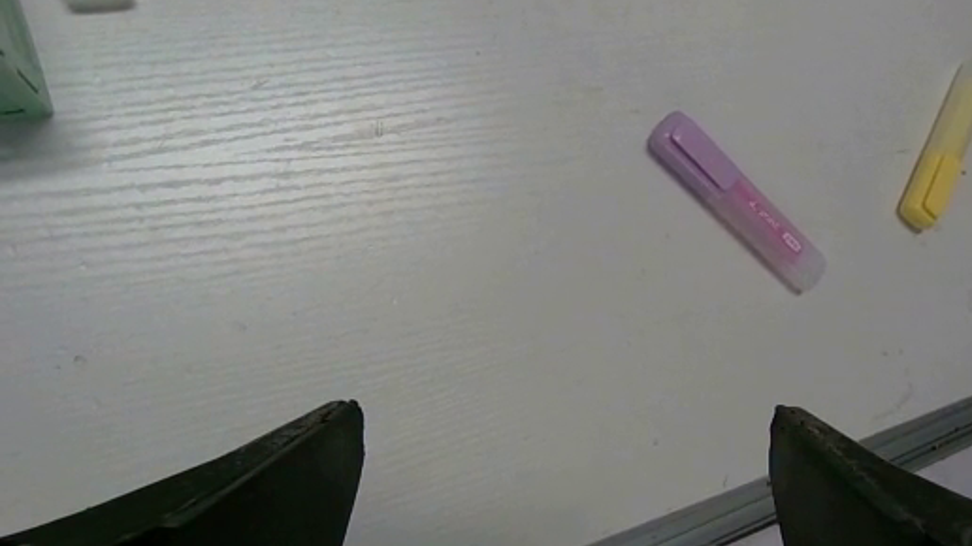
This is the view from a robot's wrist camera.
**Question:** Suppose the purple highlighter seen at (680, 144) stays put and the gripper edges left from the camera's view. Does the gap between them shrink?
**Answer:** no

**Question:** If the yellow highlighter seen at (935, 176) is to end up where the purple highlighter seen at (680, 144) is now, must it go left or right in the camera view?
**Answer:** left

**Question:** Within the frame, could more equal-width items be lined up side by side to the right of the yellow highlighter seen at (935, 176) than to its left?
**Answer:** no

